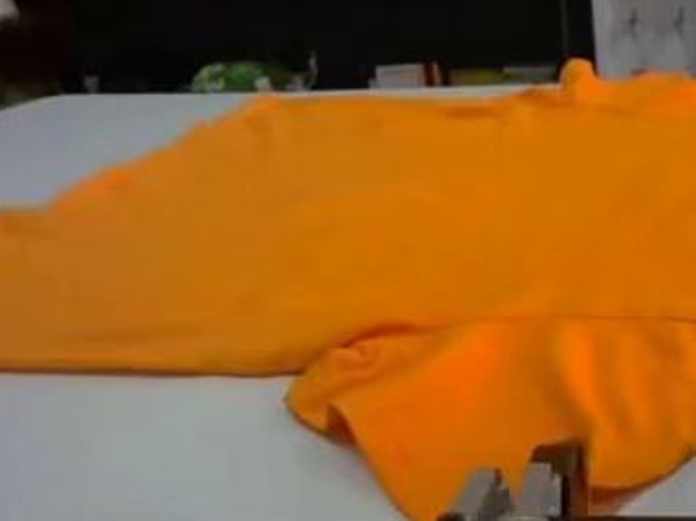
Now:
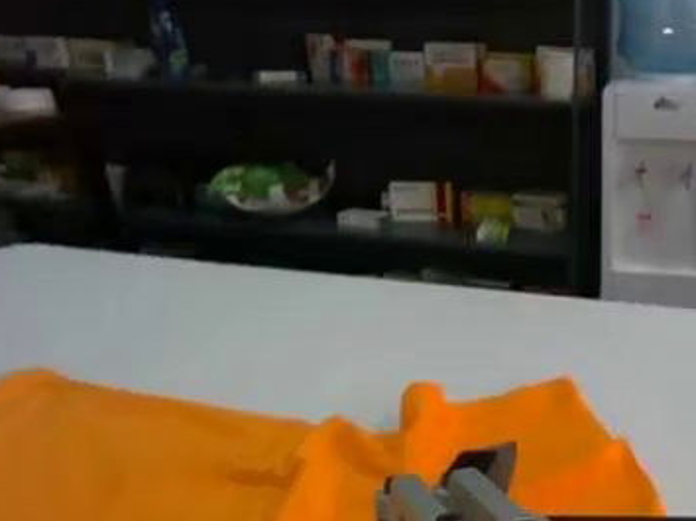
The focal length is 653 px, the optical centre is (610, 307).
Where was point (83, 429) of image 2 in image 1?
[189, 194]
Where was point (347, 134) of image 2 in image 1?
[325, 20]
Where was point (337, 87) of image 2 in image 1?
out of view
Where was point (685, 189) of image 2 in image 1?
[678, 36]
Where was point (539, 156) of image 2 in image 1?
[525, 24]
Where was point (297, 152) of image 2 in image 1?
[276, 44]
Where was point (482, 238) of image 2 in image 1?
hidden
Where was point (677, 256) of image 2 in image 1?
hidden
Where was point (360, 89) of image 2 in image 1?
out of view
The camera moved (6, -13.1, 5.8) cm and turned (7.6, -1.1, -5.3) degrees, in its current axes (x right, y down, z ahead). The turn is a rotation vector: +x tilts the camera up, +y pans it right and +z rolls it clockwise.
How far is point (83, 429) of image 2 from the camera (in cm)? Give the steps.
In image 1: (189, 194)
Lens distortion: too large to triangulate
Estimated depth ~ 44.0 cm
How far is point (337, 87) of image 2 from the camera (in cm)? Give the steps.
In image 1: out of view, so can't triangulate
Estimated depth ~ 170.9 cm
